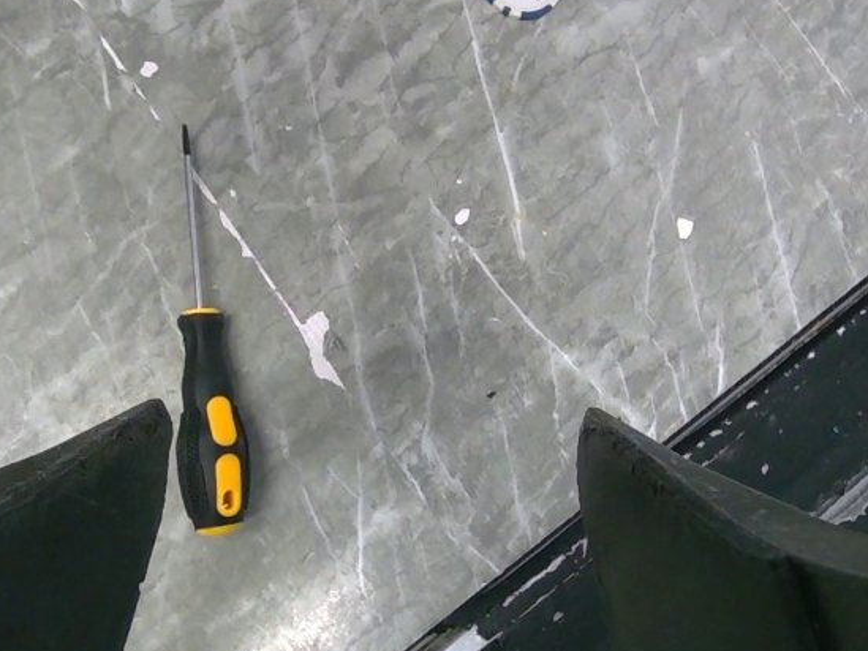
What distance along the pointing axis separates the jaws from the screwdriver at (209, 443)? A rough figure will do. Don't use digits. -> four centimetres
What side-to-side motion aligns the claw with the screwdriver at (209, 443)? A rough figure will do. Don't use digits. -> left: six centimetres
